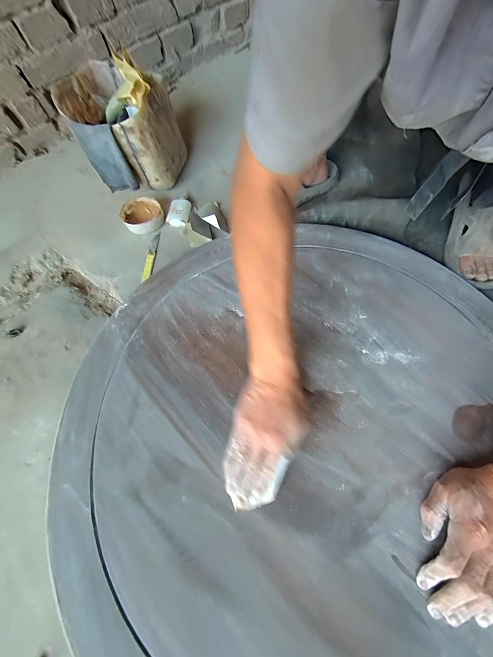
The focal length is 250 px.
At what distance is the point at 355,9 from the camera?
148 millimetres

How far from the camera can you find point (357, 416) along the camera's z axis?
37.8cm

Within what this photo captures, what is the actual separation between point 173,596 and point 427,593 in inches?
11.82

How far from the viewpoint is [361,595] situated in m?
0.30

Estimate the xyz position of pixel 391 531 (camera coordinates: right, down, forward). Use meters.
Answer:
(0.186, 0.260, 0.324)

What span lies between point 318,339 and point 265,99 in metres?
0.32

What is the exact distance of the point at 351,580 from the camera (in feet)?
1.00

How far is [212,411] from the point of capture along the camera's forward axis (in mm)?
388

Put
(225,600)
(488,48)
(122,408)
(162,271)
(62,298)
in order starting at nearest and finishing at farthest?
1. (488,48)
2. (225,600)
3. (122,408)
4. (162,271)
5. (62,298)

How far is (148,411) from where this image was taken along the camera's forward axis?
391 millimetres

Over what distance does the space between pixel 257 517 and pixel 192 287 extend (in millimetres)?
377

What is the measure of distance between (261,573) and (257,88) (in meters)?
0.51

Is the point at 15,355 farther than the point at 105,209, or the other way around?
the point at 105,209

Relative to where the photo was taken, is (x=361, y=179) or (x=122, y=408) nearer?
(x=122, y=408)

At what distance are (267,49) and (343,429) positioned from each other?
0.42 m

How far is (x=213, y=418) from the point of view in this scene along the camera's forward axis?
1.259ft

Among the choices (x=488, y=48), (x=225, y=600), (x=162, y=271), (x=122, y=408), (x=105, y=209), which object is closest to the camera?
(x=488, y=48)

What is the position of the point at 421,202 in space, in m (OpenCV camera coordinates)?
(0.299, -0.215, 0.431)

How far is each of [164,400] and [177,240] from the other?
0.39 metres

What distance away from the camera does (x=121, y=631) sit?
294 millimetres

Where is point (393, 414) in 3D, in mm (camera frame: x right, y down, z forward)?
(221, 130, 378)

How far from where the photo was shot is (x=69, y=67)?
2.282 feet

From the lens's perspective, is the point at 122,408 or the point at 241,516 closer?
the point at 241,516
